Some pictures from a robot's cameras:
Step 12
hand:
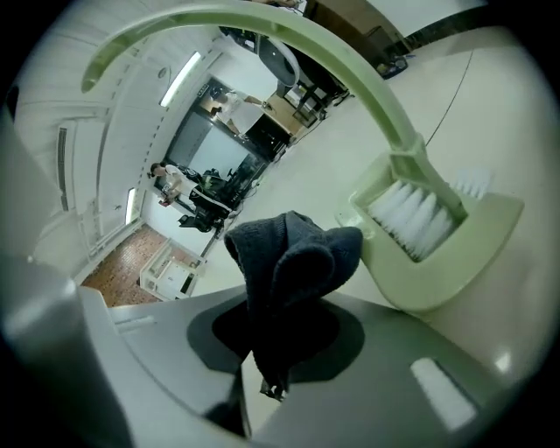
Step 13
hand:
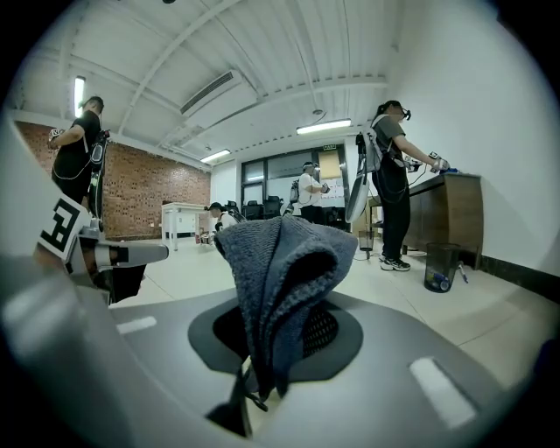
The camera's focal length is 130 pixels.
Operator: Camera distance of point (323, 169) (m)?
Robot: ~3.45 metres
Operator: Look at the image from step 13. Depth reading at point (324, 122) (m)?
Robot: ~2.29 metres
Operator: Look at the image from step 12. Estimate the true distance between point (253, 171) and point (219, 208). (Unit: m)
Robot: ~1.74 metres
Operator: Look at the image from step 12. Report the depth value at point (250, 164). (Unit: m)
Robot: ~3.14 metres
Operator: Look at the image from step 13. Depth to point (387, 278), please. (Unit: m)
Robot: ~0.73 metres
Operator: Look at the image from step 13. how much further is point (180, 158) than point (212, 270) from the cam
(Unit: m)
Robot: ~2.36 metres
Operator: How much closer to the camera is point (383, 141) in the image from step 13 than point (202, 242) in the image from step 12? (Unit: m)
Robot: 2.90 metres
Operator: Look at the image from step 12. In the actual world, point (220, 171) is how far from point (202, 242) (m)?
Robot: ~2.24 metres
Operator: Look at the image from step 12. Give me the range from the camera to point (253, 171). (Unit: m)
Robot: ~3.23 metres
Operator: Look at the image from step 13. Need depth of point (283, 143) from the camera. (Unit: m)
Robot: ~3.60 metres
